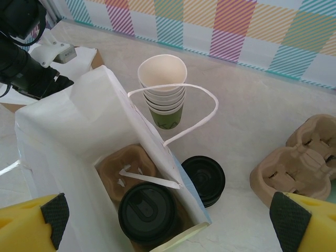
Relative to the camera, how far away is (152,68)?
0.389 m

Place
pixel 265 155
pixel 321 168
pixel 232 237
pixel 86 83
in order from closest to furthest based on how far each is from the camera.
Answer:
pixel 86 83 < pixel 321 168 < pixel 232 237 < pixel 265 155

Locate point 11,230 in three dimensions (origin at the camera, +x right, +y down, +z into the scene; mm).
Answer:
(-47, 32, 63)

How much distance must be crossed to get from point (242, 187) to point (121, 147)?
0.268 m

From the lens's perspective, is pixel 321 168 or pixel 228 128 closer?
pixel 321 168

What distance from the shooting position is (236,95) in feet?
1.777

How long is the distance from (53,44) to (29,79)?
0.316 feet

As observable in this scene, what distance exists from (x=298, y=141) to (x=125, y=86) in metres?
0.432

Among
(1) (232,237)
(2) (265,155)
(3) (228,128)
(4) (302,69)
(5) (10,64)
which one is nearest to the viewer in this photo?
(5) (10,64)

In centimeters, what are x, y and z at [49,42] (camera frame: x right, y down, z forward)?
(-22.8, -16.6, 40.1)

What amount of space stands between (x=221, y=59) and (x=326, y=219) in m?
0.619

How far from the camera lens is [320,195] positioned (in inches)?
13.07

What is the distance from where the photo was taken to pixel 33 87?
0.364 meters

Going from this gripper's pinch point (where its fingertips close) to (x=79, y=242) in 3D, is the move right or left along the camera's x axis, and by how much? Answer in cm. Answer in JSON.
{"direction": "left", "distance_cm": 9.2}

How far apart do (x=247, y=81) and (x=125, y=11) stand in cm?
42.1

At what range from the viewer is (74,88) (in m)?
0.244

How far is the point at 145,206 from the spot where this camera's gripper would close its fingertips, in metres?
0.230

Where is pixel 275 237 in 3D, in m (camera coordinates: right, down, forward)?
(0.207, 0.207, 0.383)

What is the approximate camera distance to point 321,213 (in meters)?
0.070

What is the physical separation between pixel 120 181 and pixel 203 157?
0.615ft

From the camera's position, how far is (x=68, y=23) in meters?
0.743

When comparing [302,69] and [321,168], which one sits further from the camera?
[302,69]

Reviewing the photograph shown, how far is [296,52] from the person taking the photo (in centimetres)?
51.4

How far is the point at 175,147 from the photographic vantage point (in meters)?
0.482

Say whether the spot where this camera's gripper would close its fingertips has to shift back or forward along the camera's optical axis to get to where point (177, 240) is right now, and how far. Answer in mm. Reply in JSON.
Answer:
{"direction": "forward", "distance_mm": 68}

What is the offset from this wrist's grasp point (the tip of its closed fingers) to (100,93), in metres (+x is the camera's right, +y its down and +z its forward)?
(-0.088, -0.080, 0.185)

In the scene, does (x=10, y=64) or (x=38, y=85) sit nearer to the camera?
(x=10, y=64)
